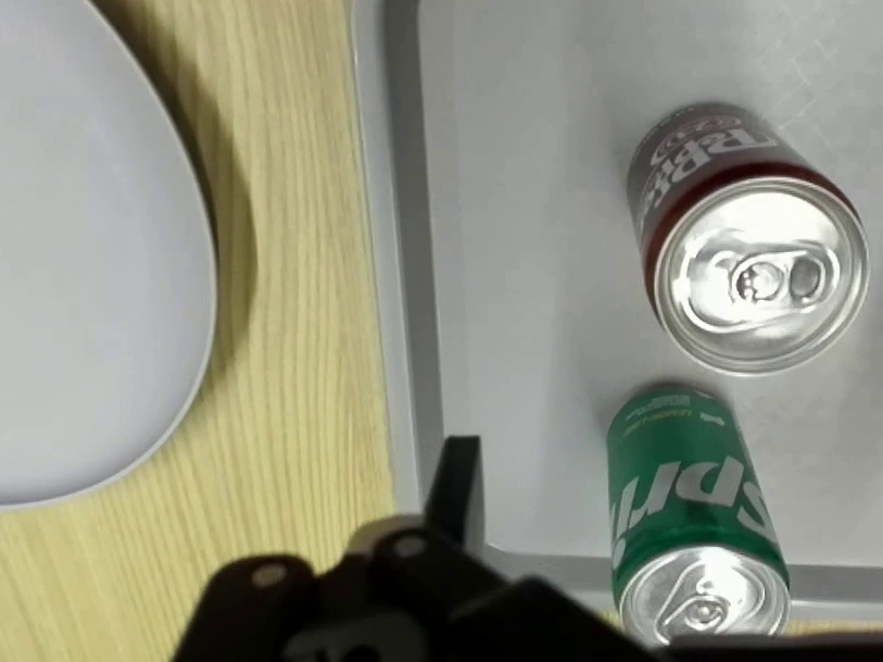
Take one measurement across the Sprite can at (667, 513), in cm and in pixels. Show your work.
True size ≈ 5.2 cm
Endpoints: (610, 519), (765, 504)
Size in pixels = √((765 - 610)² + (519 - 504)²) = 156 px
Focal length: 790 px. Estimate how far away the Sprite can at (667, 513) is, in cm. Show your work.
Depth = focal length · true size / size in pixels = 790 · 5.2 / 156 = 26.3 cm
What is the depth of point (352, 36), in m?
0.26
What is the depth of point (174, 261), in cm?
31.5
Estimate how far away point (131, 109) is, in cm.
28.8
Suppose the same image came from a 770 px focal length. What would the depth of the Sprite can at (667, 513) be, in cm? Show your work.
Depth = focal length · true size / size in pixels = 770 · 5.2 / 156 = 25.7 cm
